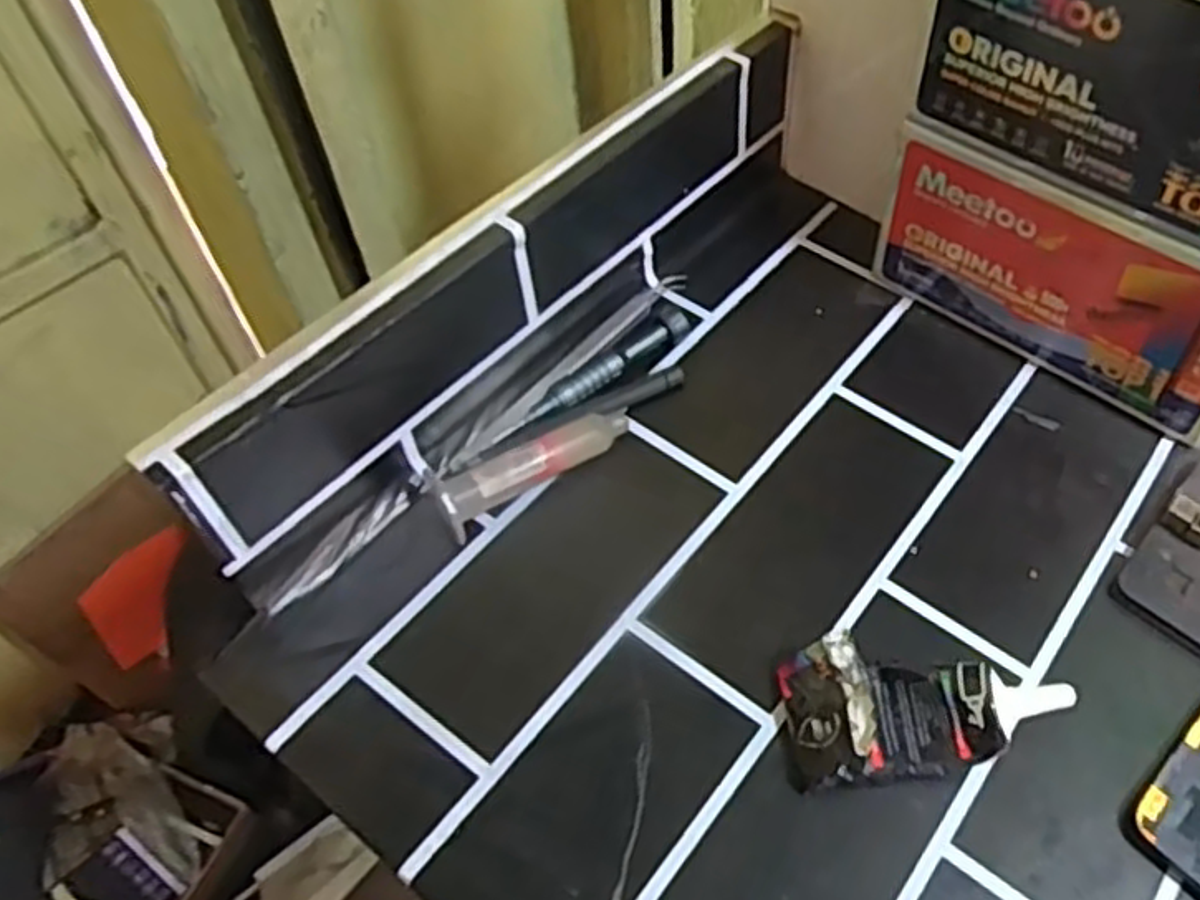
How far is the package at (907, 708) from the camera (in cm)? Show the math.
Opposite edges: (777, 717), (1078, 694)
True size ≈ 11.0 cm
Size in pixels = √((1078 − 777)² + (717 − 694)²) = 302 px
Focal length ≈ 980 px
Depth = focal length × true size ÷ size in pixels = 980 × 11.0 ÷ 302 = 35.7 cm
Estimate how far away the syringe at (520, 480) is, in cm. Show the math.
Opposite edges: (446, 518), (623, 412)
True size ≈ 8.8 cm
Size in pixels = √((623 − 446)² + (518 − 412)²) = 206 px
Depth = focal length × true size ÷ size in pixels = 980 × 8.8 ÷ 206 = 41.9 cm
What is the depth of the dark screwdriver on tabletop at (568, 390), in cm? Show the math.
Opposite edges: (449, 471), (689, 314)
True size ≈ 13.2 cm
Size in pixels = √((689 − 449)² + (471 − 314)²) = 287 px
Depth = focal length × true size ÷ size in pixels = 980 × 13.2 ÷ 287 = 45.1 cm
